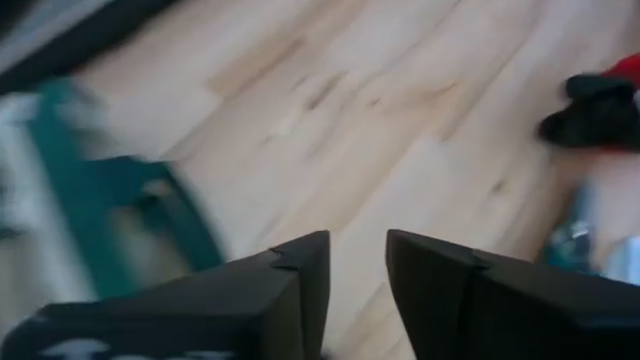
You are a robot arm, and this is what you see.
The estimated depth of pixel (15, 124) from the camera is 15.3 centimeters.
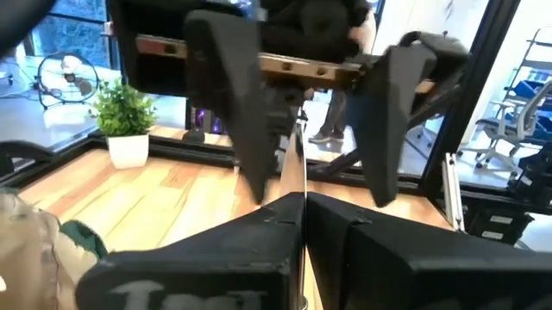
The estimated depth of pixel (373, 155) from the camera is 12.7 centimeters.
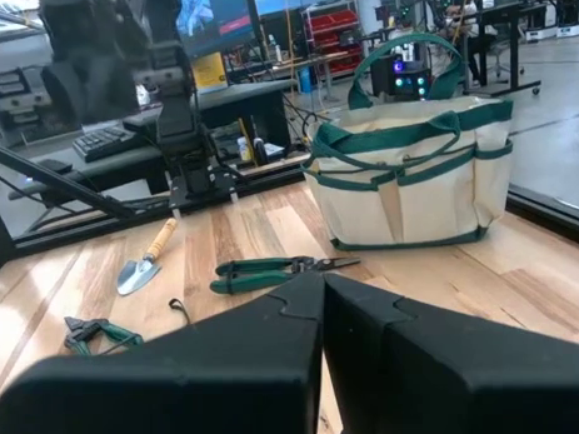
The estimated depth of pixel (409, 294) from the camera is 38.7 centimeters.
